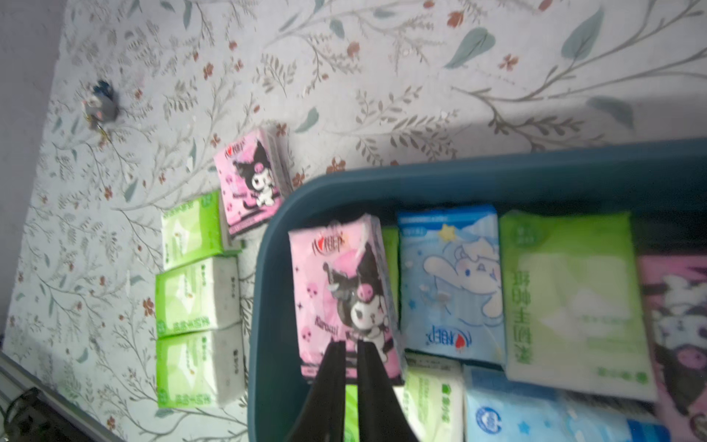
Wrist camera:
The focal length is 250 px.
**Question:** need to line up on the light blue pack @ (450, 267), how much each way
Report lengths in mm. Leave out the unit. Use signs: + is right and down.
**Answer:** [+51, -8]

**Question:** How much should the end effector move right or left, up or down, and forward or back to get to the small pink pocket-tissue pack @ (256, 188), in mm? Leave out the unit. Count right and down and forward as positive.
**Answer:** [-75, -20, +119]

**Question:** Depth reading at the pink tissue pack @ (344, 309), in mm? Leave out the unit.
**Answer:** 117

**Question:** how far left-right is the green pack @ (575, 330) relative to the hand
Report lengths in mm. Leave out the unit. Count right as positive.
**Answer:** +98

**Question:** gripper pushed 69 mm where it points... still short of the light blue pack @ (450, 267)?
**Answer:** No.

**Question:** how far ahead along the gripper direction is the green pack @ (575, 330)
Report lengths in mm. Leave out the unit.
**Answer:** 14

